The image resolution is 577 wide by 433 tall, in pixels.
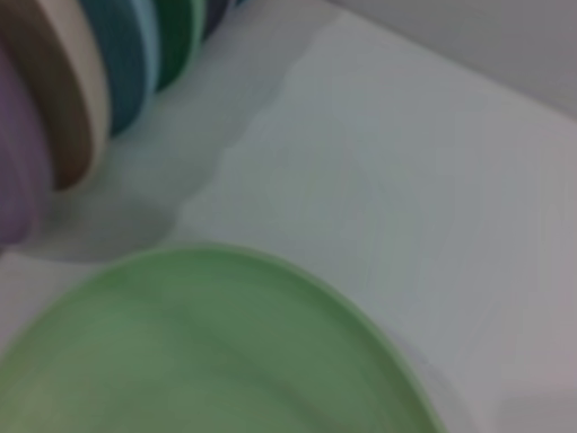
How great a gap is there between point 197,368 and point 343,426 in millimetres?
70

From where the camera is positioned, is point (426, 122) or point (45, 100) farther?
point (426, 122)

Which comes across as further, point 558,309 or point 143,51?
point 558,309

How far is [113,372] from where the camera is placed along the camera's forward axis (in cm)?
30.6

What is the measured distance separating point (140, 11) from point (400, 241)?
0.587ft

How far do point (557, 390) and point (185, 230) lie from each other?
19.9cm

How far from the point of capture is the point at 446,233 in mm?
367

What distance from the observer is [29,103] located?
25.6 centimetres

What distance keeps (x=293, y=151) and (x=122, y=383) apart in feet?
0.52

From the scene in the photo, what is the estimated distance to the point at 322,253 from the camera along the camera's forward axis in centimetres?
35.9

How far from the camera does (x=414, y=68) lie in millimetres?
425

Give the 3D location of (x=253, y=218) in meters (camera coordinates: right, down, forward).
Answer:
(-0.019, 0.001, 0.369)

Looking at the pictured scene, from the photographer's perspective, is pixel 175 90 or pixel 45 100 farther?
pixel 175 90

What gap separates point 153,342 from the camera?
30.9cm

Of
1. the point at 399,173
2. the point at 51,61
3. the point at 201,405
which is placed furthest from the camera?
the point at 399,173

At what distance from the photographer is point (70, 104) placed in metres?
0.27

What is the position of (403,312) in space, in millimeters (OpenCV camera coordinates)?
(58, 48, 344)

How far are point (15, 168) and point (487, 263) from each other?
0.766 feet

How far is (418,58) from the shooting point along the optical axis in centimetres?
42.8

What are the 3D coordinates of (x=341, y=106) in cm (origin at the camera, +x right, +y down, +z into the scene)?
(3.2, -6.6, 40.9)

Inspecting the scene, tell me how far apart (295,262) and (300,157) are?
0.07 meters

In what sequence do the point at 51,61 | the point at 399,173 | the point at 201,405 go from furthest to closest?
the point at 399,173 > the point at 201,405 > the point at 51,61

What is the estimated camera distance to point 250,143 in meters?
0.39
